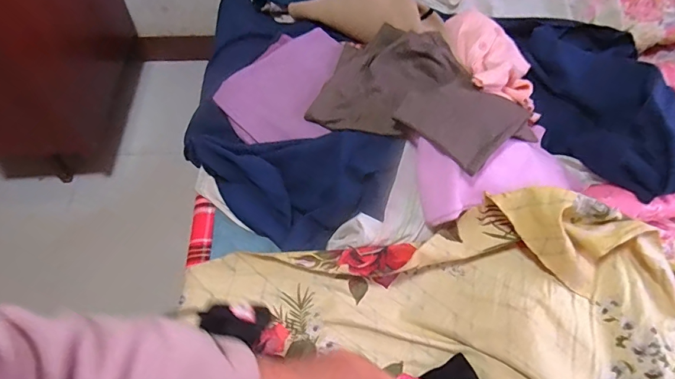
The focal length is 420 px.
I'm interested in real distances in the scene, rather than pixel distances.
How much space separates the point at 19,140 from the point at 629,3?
7.435 ft

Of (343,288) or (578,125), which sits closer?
(343,288)

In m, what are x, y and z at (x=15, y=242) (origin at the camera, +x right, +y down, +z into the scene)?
(-1.154, 0.191, 1.505)

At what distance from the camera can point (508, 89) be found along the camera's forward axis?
0.729 metres

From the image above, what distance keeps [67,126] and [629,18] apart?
7.244ft

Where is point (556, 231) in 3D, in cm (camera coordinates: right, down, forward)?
(29.9, 5.8, 57.3)

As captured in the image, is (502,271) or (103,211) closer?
(502,271)

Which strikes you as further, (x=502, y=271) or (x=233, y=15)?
(x=233, y=15)

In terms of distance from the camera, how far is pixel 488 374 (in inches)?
22.88

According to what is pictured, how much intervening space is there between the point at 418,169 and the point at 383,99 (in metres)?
0.151

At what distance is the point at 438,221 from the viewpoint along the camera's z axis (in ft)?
2.007

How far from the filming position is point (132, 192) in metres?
1.548

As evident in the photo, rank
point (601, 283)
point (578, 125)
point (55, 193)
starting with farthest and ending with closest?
point (55, 193) > point (578, 125) > point (601, 283)

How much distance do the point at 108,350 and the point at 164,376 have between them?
5.1 centimetres

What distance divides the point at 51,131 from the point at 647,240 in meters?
2.248

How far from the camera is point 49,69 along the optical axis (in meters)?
1.773

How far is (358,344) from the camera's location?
61.2 centimetres

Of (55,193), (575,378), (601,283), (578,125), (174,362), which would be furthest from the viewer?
(55,193)

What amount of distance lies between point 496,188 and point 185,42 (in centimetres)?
152.6

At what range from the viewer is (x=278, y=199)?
2.319 ft

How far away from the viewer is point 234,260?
64.8 centimetres

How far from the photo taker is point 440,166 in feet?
2.033

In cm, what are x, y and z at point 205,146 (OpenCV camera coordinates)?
(-22.6, -7.4, 72.0)
